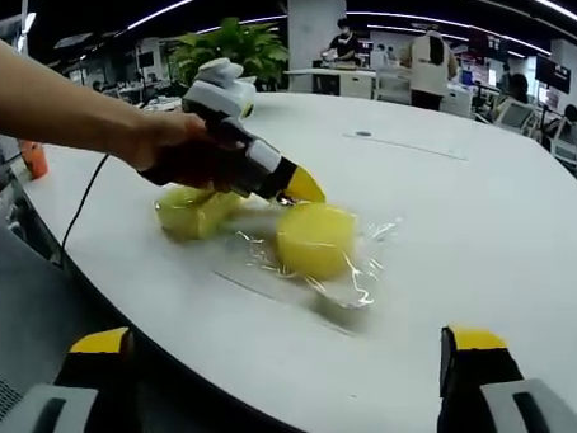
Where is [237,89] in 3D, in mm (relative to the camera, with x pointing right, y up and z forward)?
(-53, 132, 252)

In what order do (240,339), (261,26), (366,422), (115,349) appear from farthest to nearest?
(261,26) > (240,339) > (366,422) > (115,349)

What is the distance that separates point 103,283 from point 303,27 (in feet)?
19.491

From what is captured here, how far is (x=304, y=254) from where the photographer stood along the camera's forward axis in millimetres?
237

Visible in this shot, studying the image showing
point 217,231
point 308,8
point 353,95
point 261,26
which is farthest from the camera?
point 308,8

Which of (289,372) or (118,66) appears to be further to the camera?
(118,66)

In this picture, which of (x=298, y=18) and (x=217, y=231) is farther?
(x=298, y=18)

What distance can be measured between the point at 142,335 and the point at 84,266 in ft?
0.482

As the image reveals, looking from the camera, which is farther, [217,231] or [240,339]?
[217,231]

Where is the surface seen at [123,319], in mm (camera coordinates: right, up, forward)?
(-157, -98, 206)

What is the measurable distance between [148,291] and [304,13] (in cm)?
603.9

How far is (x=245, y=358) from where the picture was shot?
0.178 m

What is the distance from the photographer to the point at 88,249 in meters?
0.284

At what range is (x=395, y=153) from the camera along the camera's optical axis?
1.678ft

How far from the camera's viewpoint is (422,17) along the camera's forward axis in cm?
418.4

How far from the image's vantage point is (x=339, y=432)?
5.01 inches

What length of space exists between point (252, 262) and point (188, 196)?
0.115m

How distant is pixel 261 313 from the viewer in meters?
0.214

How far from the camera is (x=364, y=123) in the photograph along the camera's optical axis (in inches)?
27.74

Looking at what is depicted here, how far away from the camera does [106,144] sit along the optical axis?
0.222 meters

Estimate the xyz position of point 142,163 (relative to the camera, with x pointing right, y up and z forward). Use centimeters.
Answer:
(-15.1, 5.5, 24.5)

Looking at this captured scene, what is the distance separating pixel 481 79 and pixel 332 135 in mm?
3044

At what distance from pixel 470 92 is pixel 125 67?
6645 mm
